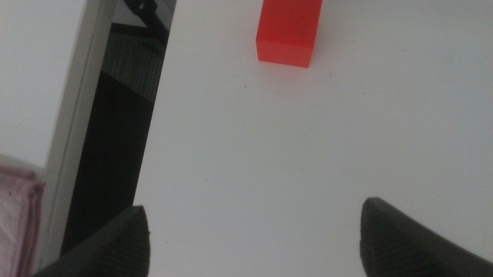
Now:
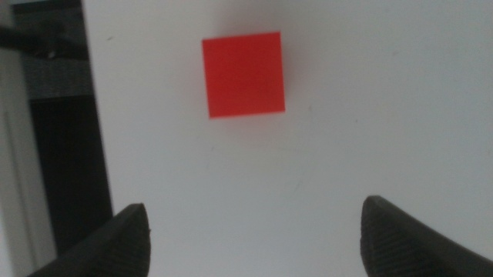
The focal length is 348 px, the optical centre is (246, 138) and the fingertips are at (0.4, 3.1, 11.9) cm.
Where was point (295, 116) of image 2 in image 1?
[317, 77]
